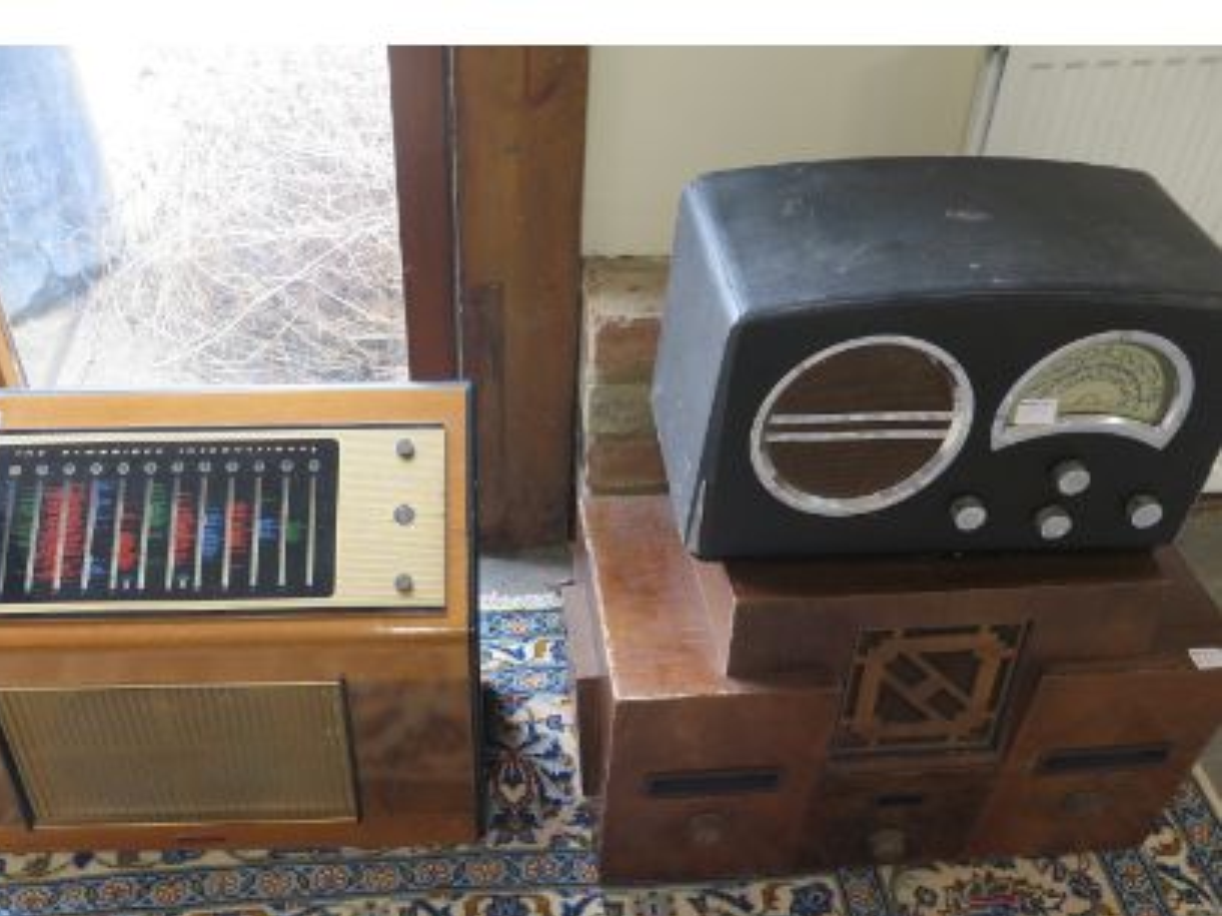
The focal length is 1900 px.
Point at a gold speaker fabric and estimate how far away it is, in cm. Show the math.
Pixel: (178, 752)
Edges: (7, 749), (349, 755)
Size in the image = sqrt((349 - 7)**2 + (755 - 749)**2) = 342 px
Physical size ~ 31.0 cm
Depth = focal length * physical size / size in the image = 1900 * 31.0 / 342 = 172.2 cm
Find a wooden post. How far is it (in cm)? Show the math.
Pixel: (520, 277)
Edges: (520, 49), (526, 542)
Size in the image = sqrt((526 - 520)**2 + (542 - 49)**2) = 493 px
Physical size ~ 49.0 cm
Depth = focal length * physical size / size in the image = 1900 * 49.0 / 493 = 188.8 cm
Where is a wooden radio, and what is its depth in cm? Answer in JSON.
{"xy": [169, 620], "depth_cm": 161.8}
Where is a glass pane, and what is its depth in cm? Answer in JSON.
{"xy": [181, 208], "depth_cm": 206.8}
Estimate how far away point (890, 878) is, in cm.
182.1
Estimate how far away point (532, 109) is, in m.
1.785
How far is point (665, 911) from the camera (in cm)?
179.5
